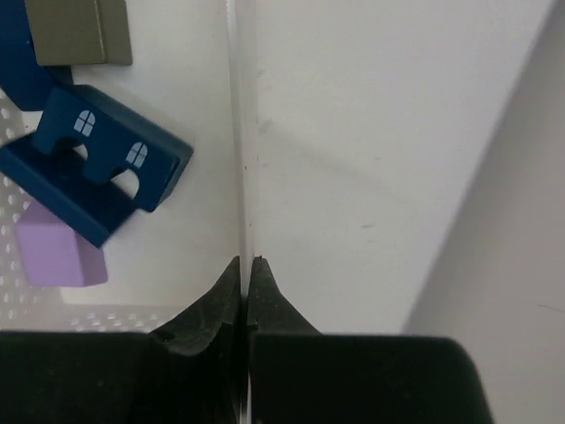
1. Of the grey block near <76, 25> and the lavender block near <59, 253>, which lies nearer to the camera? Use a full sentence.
Comparing the grey block near <76, 25> with the lavender block near <59, 253>, the nearer to the camera is the grey block.
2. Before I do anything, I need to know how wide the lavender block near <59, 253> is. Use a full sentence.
The breadth of the lavender block near <59, 253> is about 5.6 centimeters.
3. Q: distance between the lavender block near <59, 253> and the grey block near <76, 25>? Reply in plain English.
Straight-line distance, the lavender block near <59, 253> to the grey block near <76, 25>: 13.2 centimeters.
